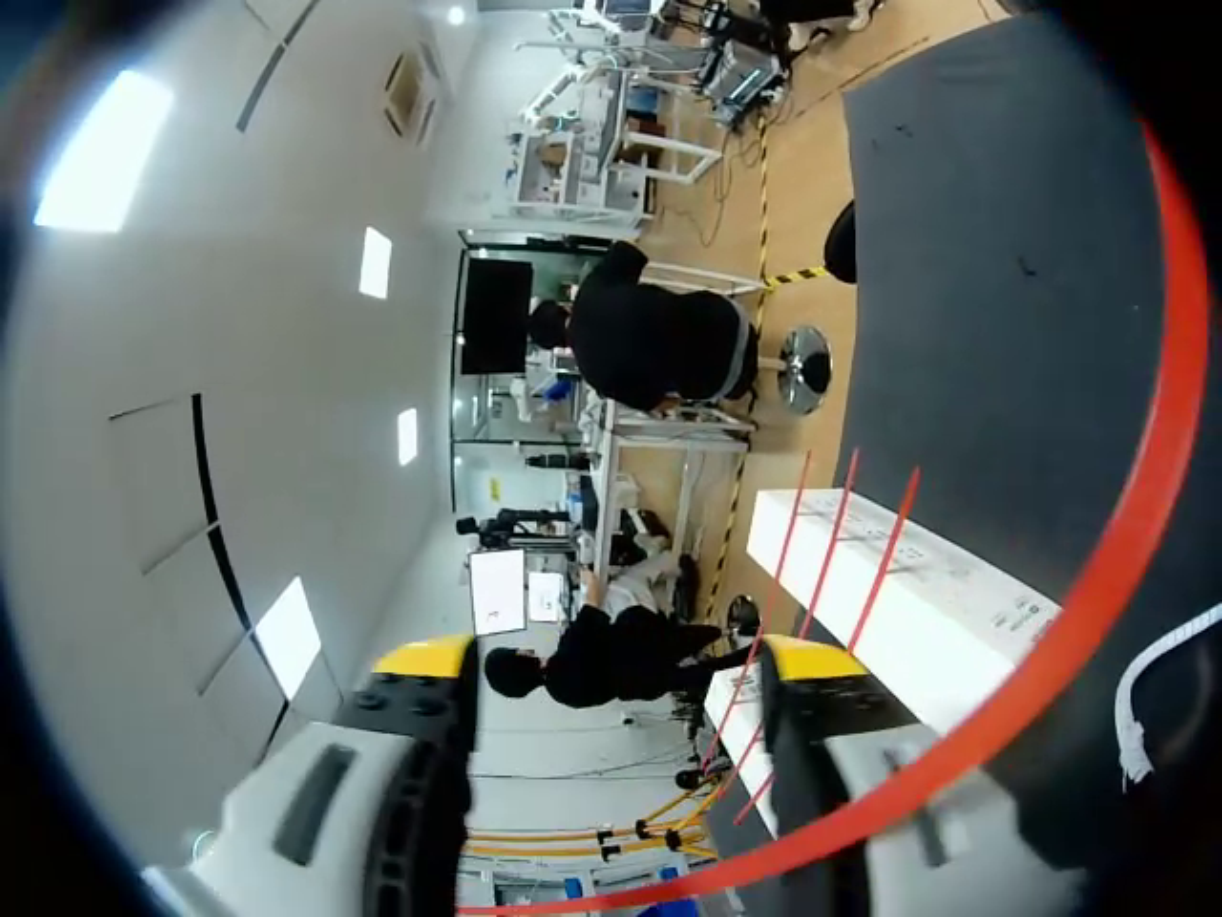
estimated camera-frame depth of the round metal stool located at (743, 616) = 188.6 centimeters
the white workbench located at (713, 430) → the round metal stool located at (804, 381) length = 65.6 centimeters
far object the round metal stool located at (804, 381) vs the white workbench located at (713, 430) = the white workbench
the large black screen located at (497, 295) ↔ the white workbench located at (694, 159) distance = 214.3 centimeters
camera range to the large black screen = 185.1 centimeters
